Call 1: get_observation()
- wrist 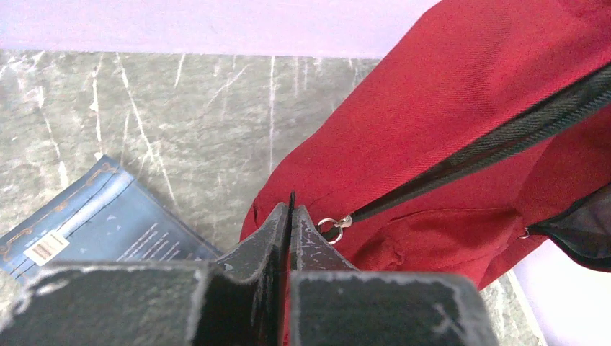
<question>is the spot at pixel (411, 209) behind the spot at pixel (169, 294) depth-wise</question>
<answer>yes</answer>
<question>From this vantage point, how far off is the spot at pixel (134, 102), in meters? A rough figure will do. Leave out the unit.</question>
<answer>0.43</answer>
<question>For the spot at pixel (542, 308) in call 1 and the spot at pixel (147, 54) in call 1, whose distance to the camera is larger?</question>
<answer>spot at pixel (542, 308) in call 1</answer>
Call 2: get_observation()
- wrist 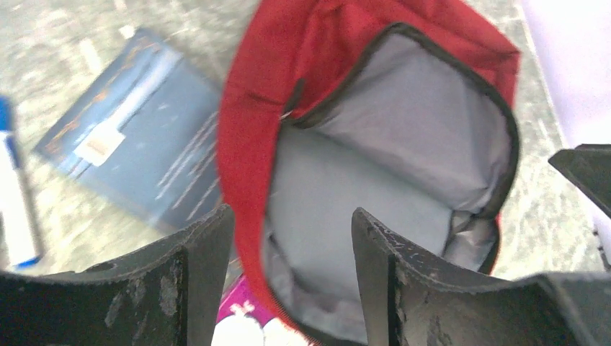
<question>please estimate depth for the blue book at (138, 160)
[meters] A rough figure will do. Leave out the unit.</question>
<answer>0.28</answer>
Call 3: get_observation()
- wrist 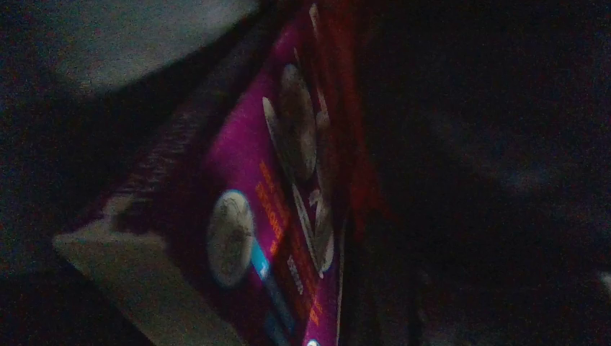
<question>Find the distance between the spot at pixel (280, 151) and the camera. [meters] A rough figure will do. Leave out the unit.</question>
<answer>0.10</answer>
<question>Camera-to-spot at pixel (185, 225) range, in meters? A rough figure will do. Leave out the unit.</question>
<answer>0.06</answer>
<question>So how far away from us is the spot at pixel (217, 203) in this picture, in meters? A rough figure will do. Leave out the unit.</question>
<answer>0.07</answer>
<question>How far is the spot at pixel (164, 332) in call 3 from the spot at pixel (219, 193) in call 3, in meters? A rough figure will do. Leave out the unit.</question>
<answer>0.04</answer>
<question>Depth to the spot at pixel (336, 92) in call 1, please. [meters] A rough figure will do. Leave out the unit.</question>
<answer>0.57</answer>
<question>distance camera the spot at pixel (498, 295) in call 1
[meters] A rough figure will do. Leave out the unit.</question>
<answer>0.53</answer>
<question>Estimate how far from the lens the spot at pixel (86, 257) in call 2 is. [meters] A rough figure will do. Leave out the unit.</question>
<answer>0.28</answer>
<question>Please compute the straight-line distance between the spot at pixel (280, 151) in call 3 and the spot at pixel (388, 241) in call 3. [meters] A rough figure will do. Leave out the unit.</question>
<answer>0.05</answer>
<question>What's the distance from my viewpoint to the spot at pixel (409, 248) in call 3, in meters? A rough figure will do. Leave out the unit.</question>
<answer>0.09</answer>
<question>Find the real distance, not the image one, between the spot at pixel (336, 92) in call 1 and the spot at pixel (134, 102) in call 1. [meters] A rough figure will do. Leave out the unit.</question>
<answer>0.33</answer>
